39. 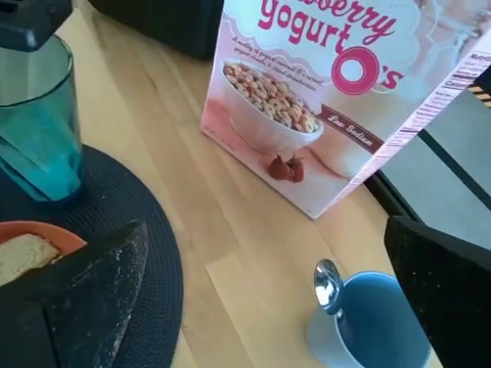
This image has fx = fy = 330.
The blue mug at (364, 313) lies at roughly 289 millimetres from the camera.
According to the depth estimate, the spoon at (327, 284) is 239 millimetres from the camera.
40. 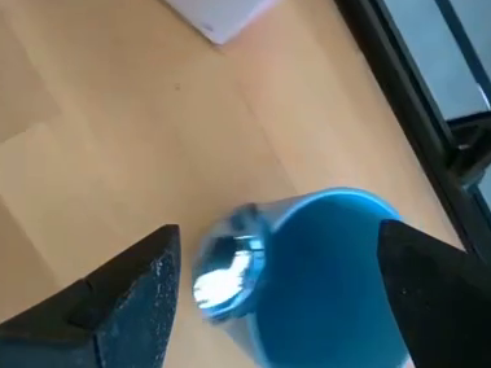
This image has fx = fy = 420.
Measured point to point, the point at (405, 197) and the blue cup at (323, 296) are 136 millimetres apart.
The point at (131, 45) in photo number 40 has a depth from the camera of 228 millimetres.
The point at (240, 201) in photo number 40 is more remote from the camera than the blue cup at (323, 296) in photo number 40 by 52 millimetres.
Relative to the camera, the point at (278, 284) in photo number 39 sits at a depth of 359 millimetres.
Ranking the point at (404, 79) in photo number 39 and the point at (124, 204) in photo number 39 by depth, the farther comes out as the point at (124, 204) in photo number 39.
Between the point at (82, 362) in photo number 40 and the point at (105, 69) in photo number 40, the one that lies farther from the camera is the point at (105, 69) in photo number 40.
